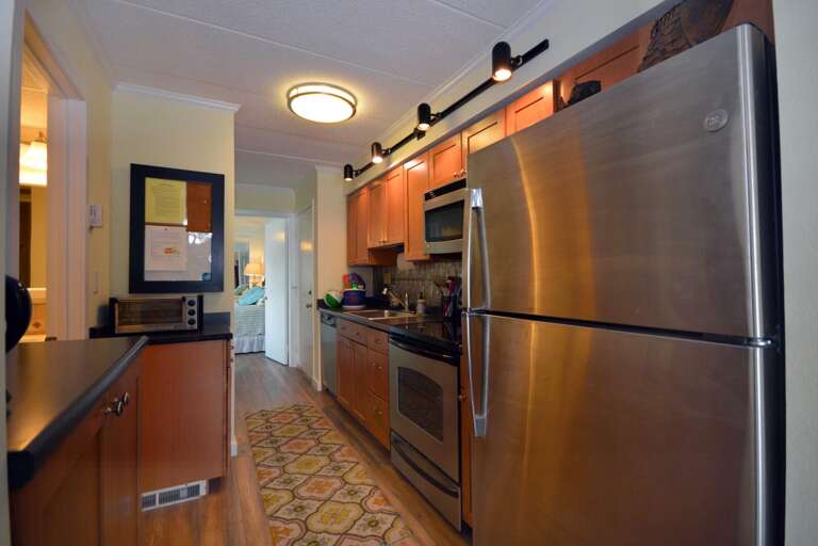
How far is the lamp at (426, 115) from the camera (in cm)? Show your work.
Opposite edges: (425, 102), (424, 131)
True size ≈ 17.8 cm
Apparent size = sqrt((425 - 424)^2 + (131 - 102)^2) = 29 px
Focal length ≈ 360 px
Distance from the camera = focal length * true size / apparent size = 360 * 17.8 / 29 = 221.0 cm
